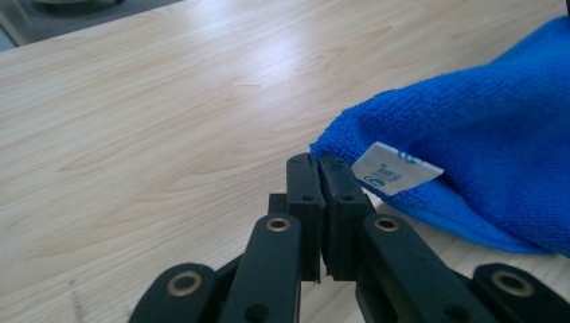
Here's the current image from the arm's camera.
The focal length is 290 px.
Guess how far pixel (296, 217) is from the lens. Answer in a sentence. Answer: The depth of pixel (296, 217) is 7.9 cm.
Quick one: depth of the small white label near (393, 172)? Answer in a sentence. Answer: The distance between the lens and the small white label near (393, 172) is 11.1 cm.
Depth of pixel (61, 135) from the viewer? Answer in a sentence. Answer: The camera is separated from pixel (61, 135) by 21.3 cm.
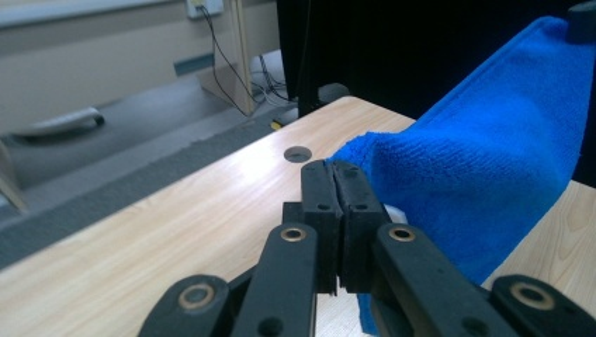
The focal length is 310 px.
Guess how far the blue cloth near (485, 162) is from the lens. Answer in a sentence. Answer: The depth of the blue cloth near (485, 162) is 15.0 cm.
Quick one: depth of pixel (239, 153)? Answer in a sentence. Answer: The distance between the lens and pixel (239, 153) is 54.0 cm.
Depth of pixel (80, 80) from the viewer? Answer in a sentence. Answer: The camera is separated from pixel (80, 80) by 120.2 cm.
